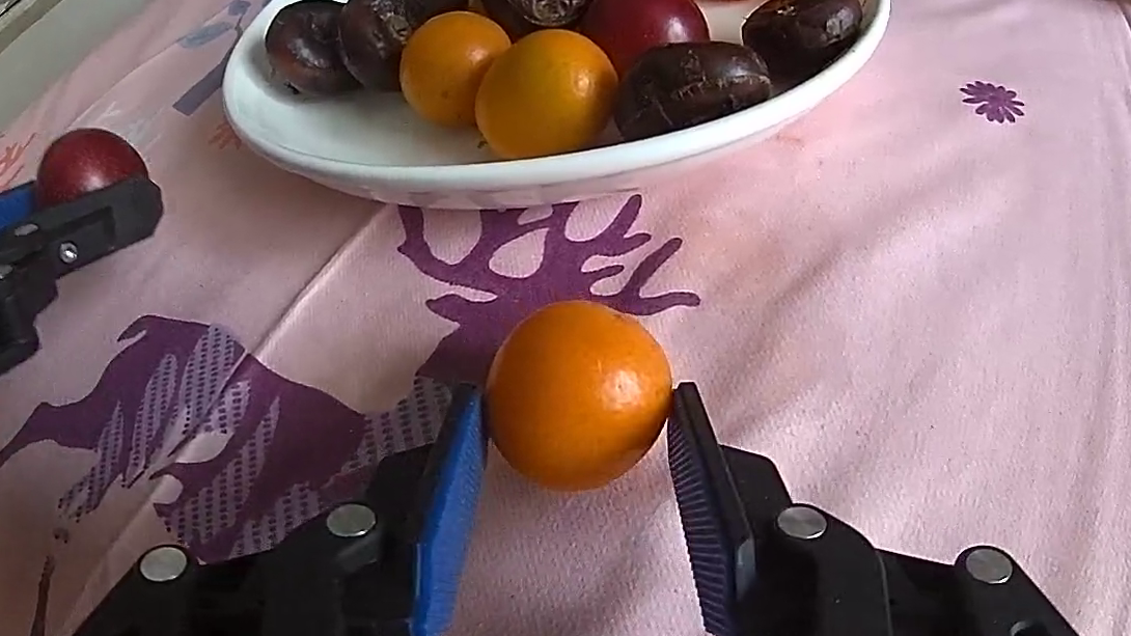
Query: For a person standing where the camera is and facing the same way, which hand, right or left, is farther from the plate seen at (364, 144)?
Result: Right
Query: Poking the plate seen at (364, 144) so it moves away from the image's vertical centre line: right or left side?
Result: Right
